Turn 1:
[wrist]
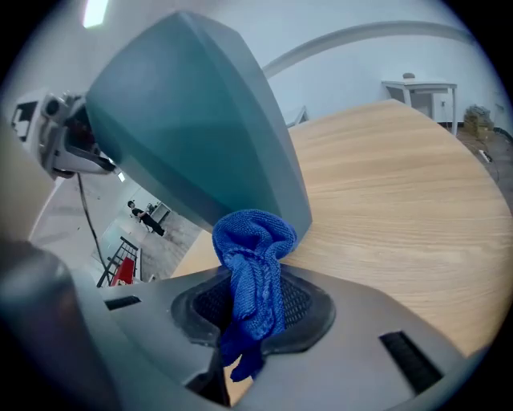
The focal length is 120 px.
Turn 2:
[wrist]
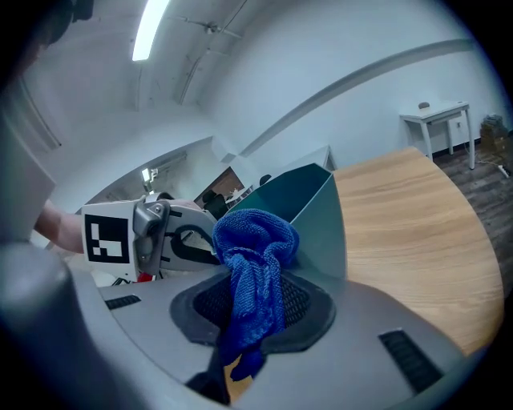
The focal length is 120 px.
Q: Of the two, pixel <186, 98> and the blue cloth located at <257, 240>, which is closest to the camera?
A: blue cloth located at <257, 240>
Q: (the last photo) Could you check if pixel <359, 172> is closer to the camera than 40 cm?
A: No.
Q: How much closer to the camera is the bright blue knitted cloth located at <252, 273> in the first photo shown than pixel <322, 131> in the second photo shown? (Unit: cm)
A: 153.2
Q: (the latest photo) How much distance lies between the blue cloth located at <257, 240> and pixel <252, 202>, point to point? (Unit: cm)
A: 21.3
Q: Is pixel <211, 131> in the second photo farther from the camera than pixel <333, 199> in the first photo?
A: Yes.
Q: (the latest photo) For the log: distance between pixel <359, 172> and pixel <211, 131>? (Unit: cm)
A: 278.9
